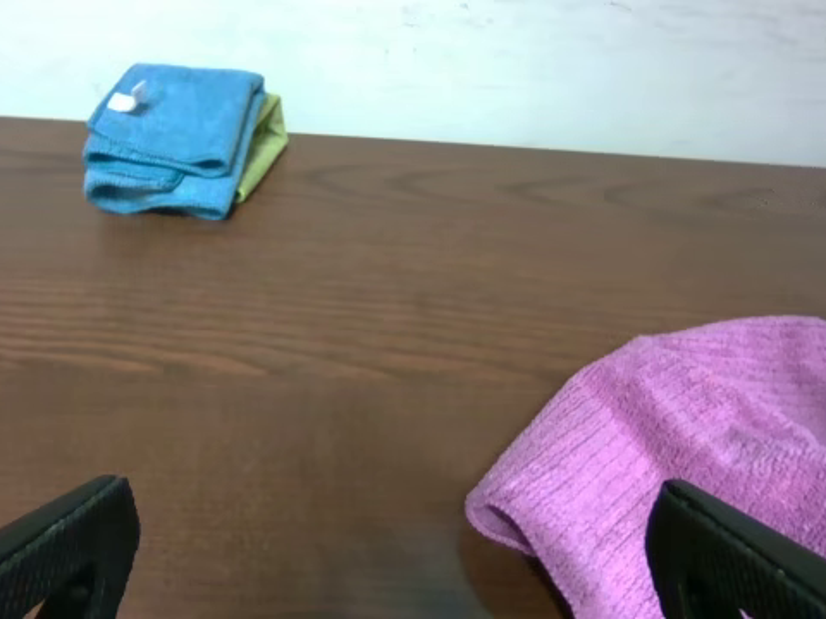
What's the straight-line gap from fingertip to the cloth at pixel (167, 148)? 16.2 in
